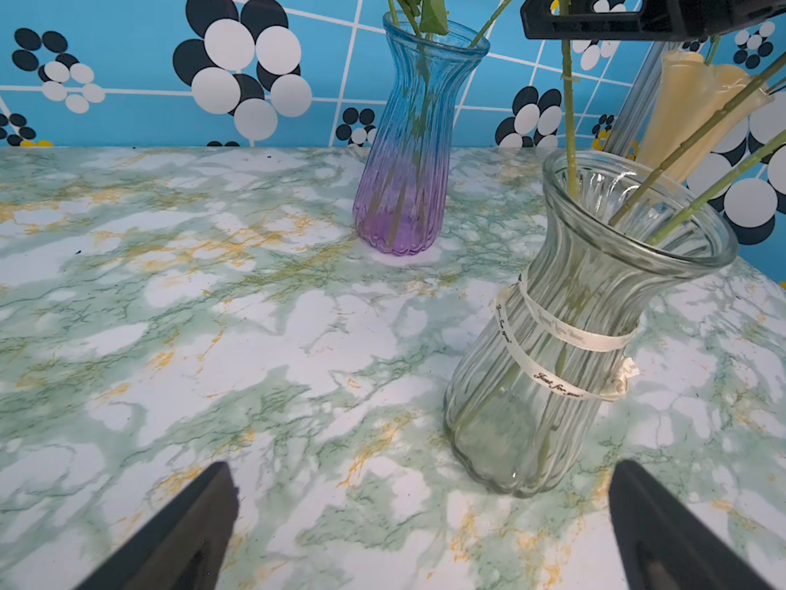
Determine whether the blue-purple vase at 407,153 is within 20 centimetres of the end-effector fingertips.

no

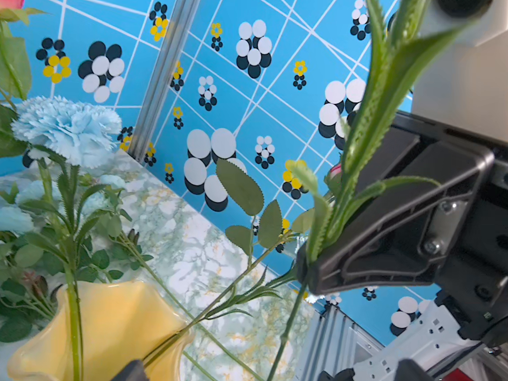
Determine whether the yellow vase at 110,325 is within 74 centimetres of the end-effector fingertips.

yes

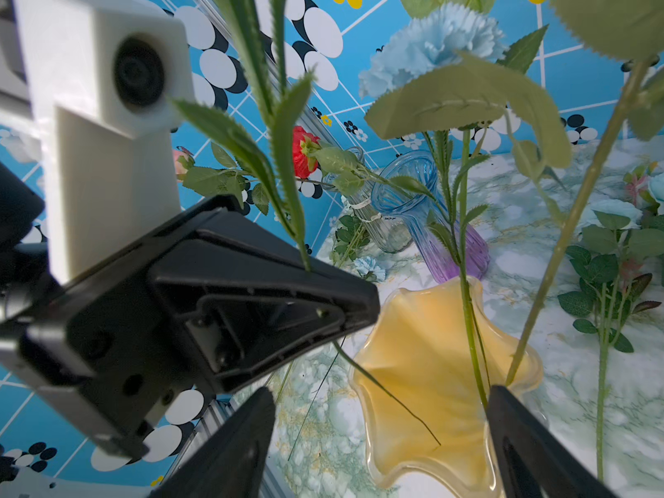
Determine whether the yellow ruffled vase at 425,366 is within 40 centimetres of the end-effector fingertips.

yes

